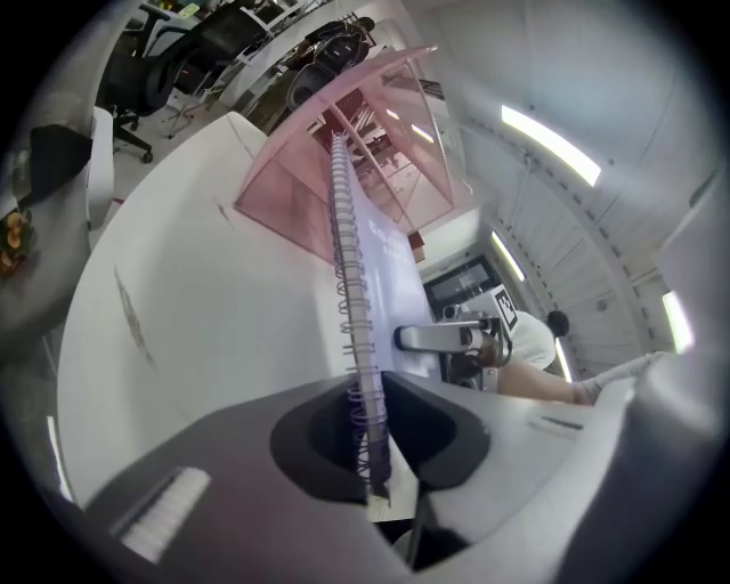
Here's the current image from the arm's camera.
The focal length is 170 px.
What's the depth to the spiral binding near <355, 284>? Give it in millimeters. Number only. 86
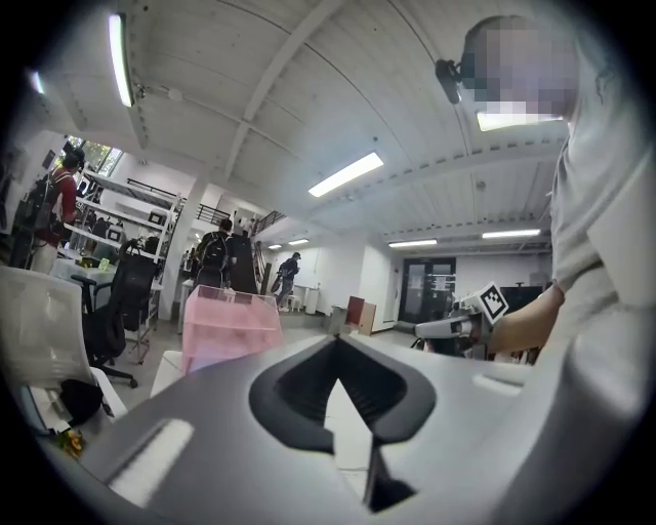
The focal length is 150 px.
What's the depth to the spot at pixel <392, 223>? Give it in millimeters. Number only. 3531
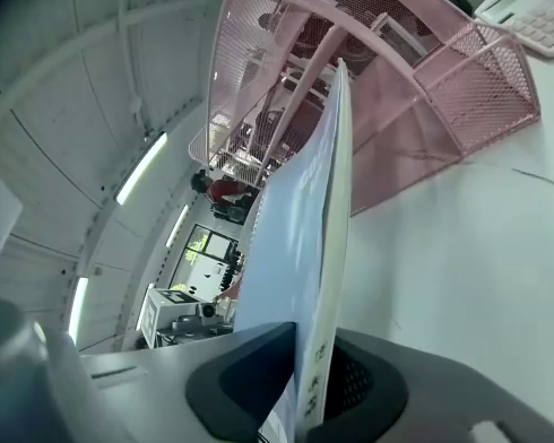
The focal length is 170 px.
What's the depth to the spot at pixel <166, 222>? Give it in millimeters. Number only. 3967
